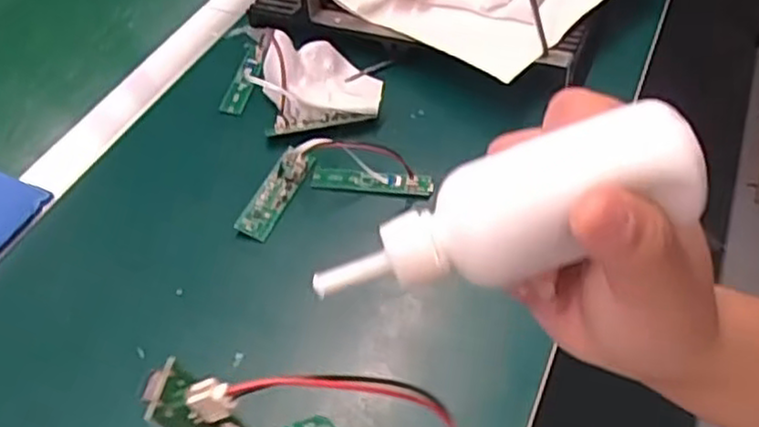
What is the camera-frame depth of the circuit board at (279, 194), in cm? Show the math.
Opposite edges: (298, 151), (243, 235)
True size parallel to the image plane ≈ 6.9 cm
Size in the image = √((298 - 243)² + (235 - 151)²) = 100 px
Focal length ≈ 720 px
Distance from the camera = focal length · true size / size in the image = 720 · 6.9 / 100 = 49.7 cm
